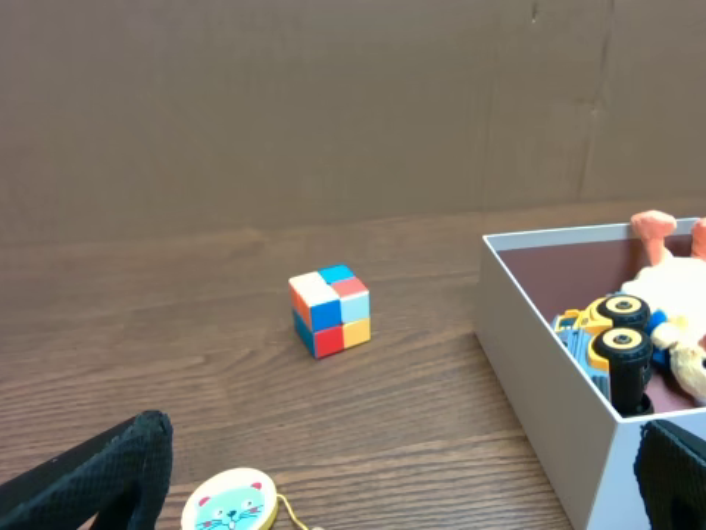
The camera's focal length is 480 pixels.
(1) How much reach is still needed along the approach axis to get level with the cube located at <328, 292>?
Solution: Around 253 mm
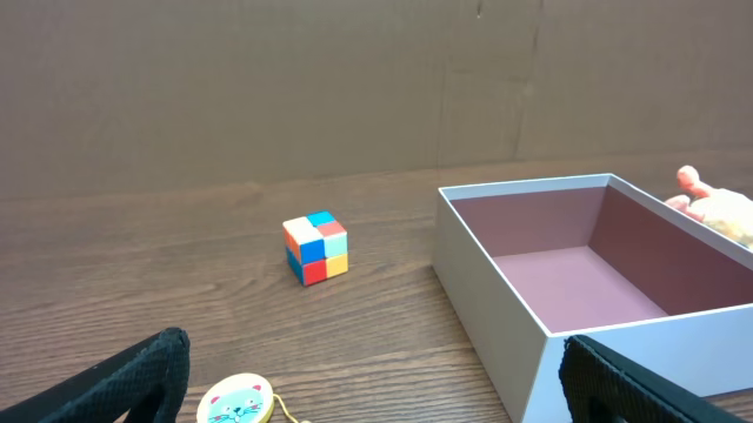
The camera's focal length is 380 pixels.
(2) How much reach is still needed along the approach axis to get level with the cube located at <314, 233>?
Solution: Around 253 mm
